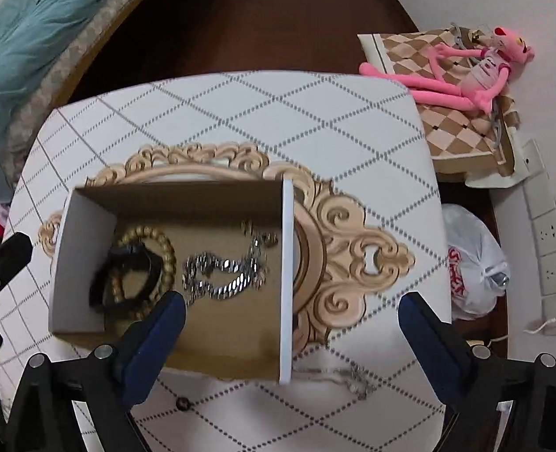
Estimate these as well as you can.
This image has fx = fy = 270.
Is the surface at (367, 314) more in the foreground than the surface at (460, 316)? Reply YES or NO.
YES
Does the surface at (200, 21) or the surface at (435, 257) sit farther from the camera?
surface at (200, 21)
From where this photo was taken, how far away is the surface at (493, 130), in millimeters? A rough figure will do.
493
Please give distance of the surface at (493, 130) from the surface at (453, 305). Give it in millimeters. A rough figure will do.
447
How much is the distance from the surface at (367, 314) to the surface at (435, 257), in millimeters? A rough figure will do.
79
Estimate how far from the lens the surface at (453, 305) is. Give it in millimeters. A rough figure will do.
499
